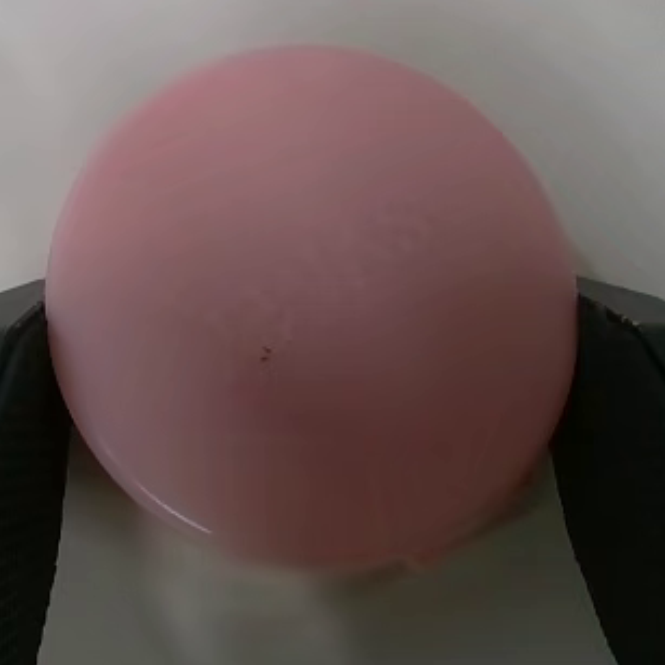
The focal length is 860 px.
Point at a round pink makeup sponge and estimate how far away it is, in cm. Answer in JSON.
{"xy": [315, 284], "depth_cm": 8.5}
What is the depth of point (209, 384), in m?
0.083
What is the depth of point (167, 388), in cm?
8.3
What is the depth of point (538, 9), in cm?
12.6
